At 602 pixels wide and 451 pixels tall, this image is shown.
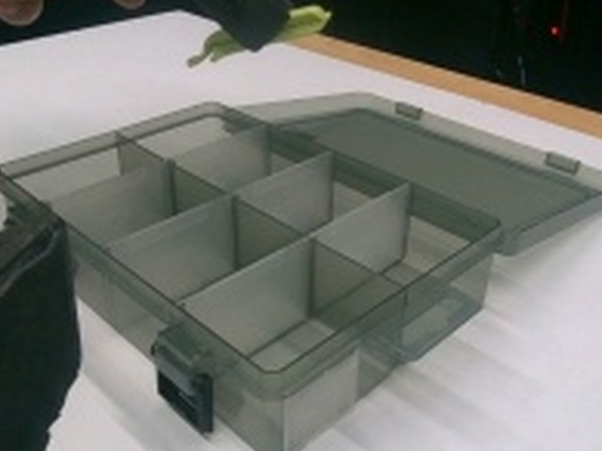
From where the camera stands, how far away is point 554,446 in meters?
0.226

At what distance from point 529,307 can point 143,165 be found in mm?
196

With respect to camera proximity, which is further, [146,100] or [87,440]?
[146,100]

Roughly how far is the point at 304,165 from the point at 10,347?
25.2 centimetres

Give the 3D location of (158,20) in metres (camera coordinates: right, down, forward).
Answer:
(-0.151, -0.220, 0.714)

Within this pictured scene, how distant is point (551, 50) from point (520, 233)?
5.407 feet

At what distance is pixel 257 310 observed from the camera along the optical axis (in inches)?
10.21

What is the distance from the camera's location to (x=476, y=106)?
503 millimetres

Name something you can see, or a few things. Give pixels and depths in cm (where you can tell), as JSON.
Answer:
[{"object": "clip", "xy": [307, 23], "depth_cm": 28.5}, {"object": "tray", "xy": [242, 248]}, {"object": "lid", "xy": [443, 162], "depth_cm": 40.6}]

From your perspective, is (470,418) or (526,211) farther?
(526,211)

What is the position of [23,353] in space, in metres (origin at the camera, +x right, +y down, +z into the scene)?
(-0.030, 0.014, 0.075)

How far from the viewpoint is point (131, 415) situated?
23.9 centimetres

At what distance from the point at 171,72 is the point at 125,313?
34.5 centimetres

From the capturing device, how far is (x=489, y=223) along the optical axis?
27.9 cm

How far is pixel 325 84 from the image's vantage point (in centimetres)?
54.0

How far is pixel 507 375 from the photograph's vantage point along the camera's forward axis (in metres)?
0.255

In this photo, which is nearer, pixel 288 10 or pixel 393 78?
pixel 288 10

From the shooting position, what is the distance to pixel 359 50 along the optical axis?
64.3 centimetres
